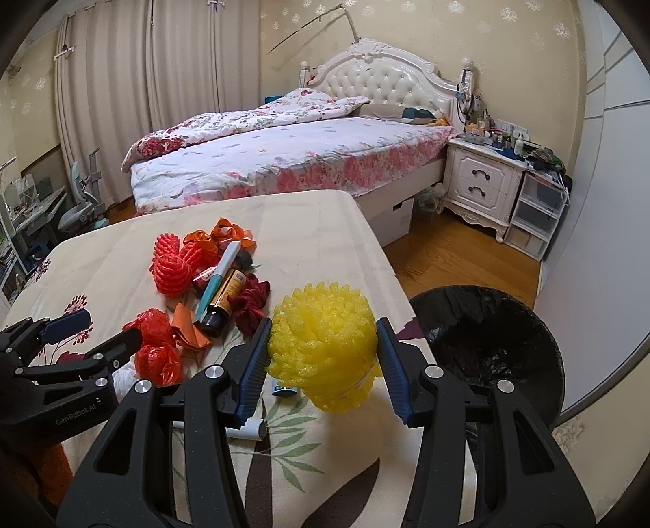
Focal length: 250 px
deeper of the black-lined trash bin located at x=488, y=345 and the white nightstand located at x=484, y=182:
The white nightstand
camera depth of the bed located at x=291, y=150:
760 mm
the surface at x=347, y=342 depth:
99 mm
the surface at x=470, y=371 camera distance:
313 mm
the white nightstand located at x=484, y=182 distance from the bed located at x=291, y=150:
1215 mm
how much farther the surface at x=473, y=117 is than the surface at x=344, y=199:
983 mm
the surface at x=153, y=167 vs the surface at x=377, y=57 nearer:
The surface at x=153, y=167
the surface at x=253, y=464 distance from viewpoint:
118 mm
